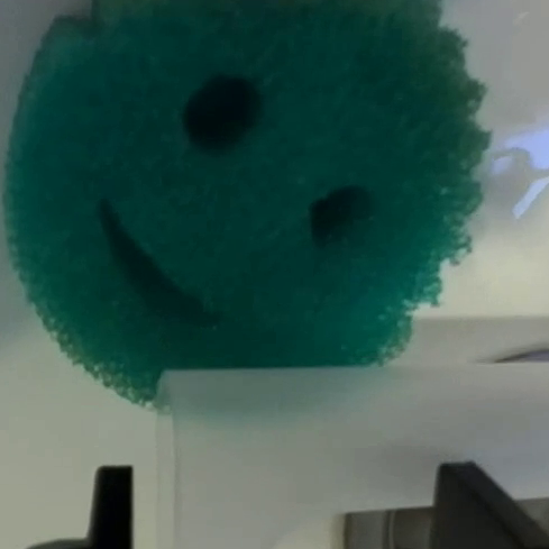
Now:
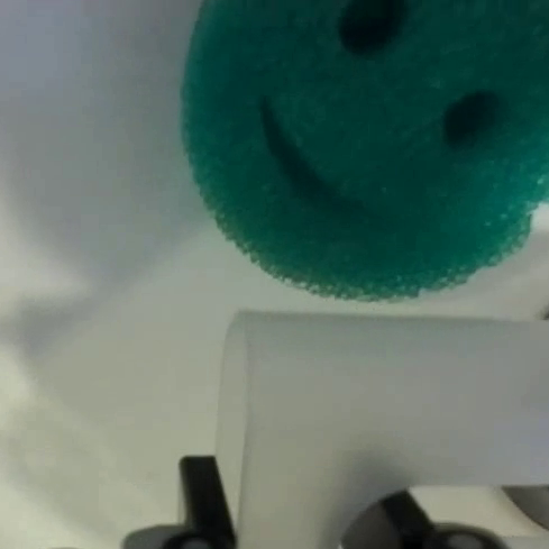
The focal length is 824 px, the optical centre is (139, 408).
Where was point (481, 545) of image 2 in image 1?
on the gripper
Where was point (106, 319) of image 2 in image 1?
out of view
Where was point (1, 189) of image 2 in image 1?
out of view
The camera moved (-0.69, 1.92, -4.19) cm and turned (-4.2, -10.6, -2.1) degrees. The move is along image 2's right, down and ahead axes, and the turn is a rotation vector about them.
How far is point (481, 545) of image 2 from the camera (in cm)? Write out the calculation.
Same point in image 1: it moves with the camera, so can't triangulate
Estimated depth ≈ 12.6 cm
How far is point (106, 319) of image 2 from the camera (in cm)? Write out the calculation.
Same point in image 1: out of view, so can't triangulate
Estimated depth ≈ 26.8 cm
